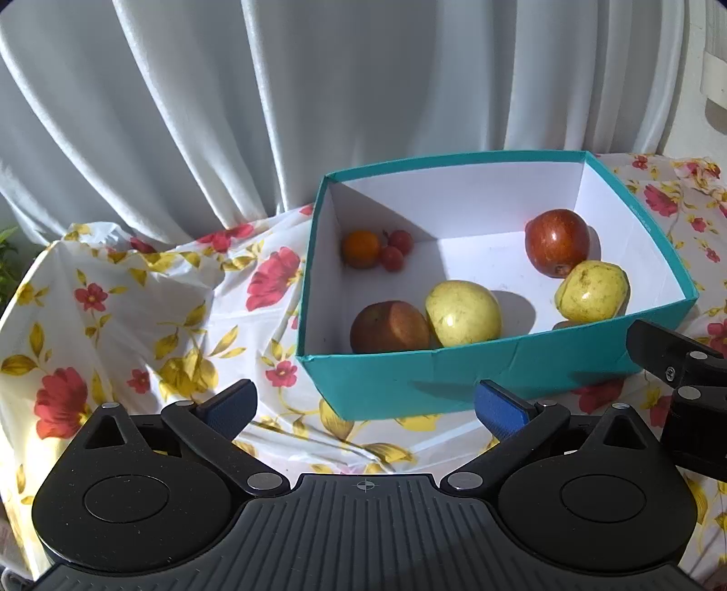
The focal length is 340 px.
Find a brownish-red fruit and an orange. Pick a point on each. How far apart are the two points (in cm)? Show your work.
Brownish-red fruit: at (556, 238), depth ≈ 27.6 cm
Orange: at (359, 249), depth ≈ 35.6 cm
Difference across the image ≈ 18.3 cm
Depth difference = 35.6 - 27.6 = 8.0 cm
Straight-line distance = sqrt(difference across the image^2 + depth difference^2) = sqrt(18.3^2 + 8.0^2) = 20.0 cm
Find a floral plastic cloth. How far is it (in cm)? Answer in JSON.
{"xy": [145, 329], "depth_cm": 33.4}
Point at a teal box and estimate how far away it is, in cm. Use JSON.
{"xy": [465, 208], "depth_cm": 34.9}
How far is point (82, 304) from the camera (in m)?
0.287
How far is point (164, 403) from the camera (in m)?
0.280
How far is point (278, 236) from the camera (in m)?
0.413
